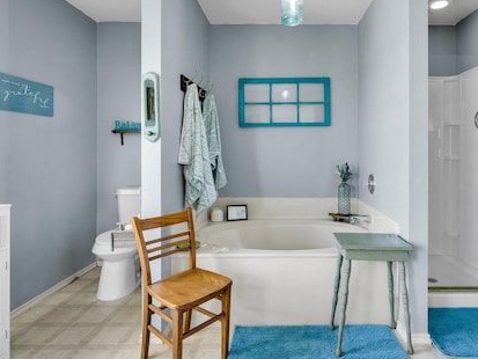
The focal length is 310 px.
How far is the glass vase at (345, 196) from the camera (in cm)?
300.4
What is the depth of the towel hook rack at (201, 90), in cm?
225.7
